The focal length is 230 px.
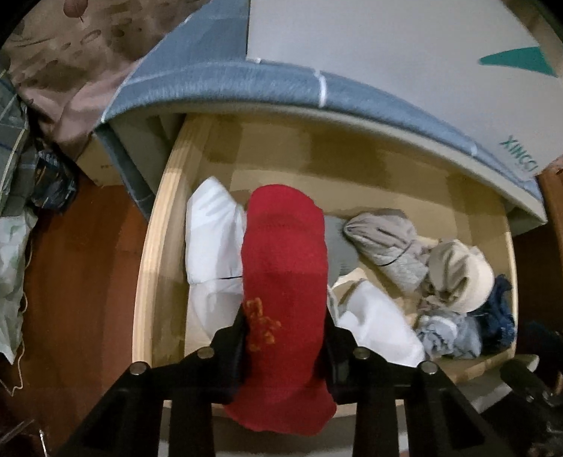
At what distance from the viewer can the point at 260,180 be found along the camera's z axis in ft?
0.812

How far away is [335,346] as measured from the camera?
0.271 ft

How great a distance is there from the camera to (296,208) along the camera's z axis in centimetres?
12.3

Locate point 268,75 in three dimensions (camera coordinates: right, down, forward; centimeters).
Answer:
(-0.7, -8.7, 10.9)

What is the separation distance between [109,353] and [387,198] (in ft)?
2.248

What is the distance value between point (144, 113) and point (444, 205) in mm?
370

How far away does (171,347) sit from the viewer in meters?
0.152

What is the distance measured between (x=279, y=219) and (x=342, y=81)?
9.0cm

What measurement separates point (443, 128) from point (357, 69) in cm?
7.7

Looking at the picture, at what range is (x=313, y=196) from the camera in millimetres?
250

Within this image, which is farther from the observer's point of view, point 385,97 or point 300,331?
point 385,97

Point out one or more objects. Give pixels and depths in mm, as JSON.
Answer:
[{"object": "red rolled underwear", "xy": [283, 251], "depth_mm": 105}, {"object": "open wooden drawer", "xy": [152, 274], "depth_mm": 132}]

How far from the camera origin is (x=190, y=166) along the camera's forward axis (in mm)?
181

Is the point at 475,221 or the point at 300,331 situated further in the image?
the point at 475,221

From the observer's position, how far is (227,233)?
0.172 metres

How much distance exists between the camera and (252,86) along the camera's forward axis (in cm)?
10.5

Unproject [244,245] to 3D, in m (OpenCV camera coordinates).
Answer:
(-0.018, 0.009, 0.114)

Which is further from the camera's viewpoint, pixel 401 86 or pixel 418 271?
pixel 418 271
